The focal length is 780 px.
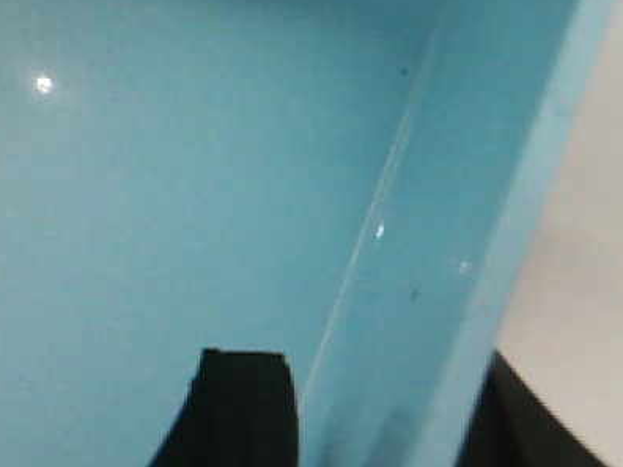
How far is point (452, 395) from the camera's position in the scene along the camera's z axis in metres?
0.09

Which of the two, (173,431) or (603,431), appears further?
(603,431)

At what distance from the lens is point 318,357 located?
0.18 metres

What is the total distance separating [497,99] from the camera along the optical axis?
0.12 metres

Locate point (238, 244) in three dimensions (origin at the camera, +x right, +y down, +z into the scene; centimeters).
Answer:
(-1.8, 0.3, 19.3)

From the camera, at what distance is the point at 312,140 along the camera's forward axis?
0.19m

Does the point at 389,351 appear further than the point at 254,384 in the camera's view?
Yes

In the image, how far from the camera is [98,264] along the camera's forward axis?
0.638ft

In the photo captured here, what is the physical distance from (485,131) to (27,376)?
132 mm

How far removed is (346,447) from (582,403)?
113mm

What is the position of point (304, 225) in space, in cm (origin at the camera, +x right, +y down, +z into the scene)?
(-0.2, -0.2, 18.9)

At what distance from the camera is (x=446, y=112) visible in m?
0.15

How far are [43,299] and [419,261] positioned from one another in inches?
4.17

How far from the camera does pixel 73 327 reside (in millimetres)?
195

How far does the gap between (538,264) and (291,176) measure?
7.4 centimetres

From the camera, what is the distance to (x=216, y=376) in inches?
4.09

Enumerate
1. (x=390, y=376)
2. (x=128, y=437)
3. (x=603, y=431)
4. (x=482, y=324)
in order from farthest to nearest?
(x=603, y=431)
(x=128, y=437)
(x=390, y=376)
(x=482, y=324)

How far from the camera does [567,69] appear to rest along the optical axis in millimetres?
94

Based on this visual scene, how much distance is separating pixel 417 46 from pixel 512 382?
0.351ft

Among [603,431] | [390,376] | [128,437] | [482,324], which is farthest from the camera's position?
[603,431]

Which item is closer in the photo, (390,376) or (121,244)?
(390,376)

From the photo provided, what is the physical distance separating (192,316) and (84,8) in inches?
3.22

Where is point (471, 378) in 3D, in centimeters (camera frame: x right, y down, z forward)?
(1.8, 1.6, 8.5)
